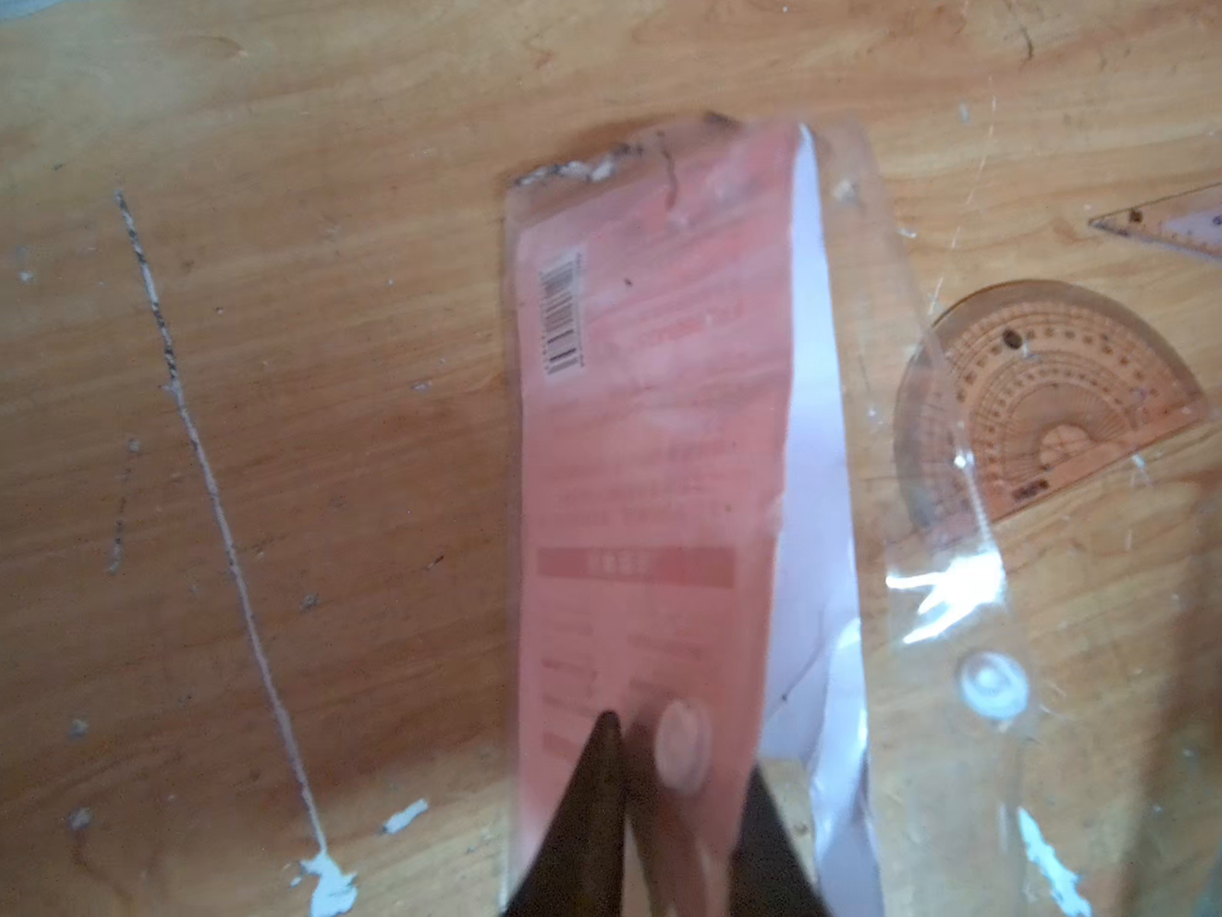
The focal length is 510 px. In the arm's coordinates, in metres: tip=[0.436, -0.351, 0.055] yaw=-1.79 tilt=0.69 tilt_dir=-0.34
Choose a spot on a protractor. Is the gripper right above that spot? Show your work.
Protractor: at (1071, 387)
Where the gripper would land: (660, 734)
Error right in the picture ≈ 0.127 m
Error up in the picture ≈ 0.078 m
Picture right, in the arm's axes = (cos(yaw), sin(yaw)) = (cos(-1.79), sin(-1.79)) = (-0.217, -0.976)
Picture up, in the arm's axes = (-sin(yaw), cos(yaw)) = (0.976, -0.217)
Move = error right · picture right + error up · picture up = 0.127 · (-0.217, -0.976) + 0.078 · (0.976, -0.217) = (0.049, -0.141) m
Target = tip + move = (0.436, -0.351) + (0.049, -0.141) = (0.485, -0.492) m
Length of the move = √(0.049² + (-0.141)²) = 0.149 m
Lined up (within 0.02 m)? 0.149 ≥ 0.02, so no
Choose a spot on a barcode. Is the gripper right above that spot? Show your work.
Barcode: at (562, 303)
Where the gripper would land: (660, 734)
Error right in the picture ≈ -0.023 m
Error up in the picture ≈ 0.089 m
Picture right, in the arm's axes = (cos(yaw), sin(yaw)) = (cos(-1.79), sin(-1.79)) = (-0.217, -0.976)
Picture up, in the arm's axes = (-sin(yaw), cos(yaw)) = (0.976, -0.217)
Move = error right · picture right + error up · picture up = -0.023 · (-0.217, -0.976) + 0.089 · (0.976, -0.217) = (0.092, 0.003) m
Target = tip + move = (0.436, -0.351) + (0.092, 0.003) = (0.528, -0.348) m
Length of the move = √(0.092² + 0.003²) = 0.092 m
Lined up (within 0.02 m)? 0.092 ≥ 0.02, so no
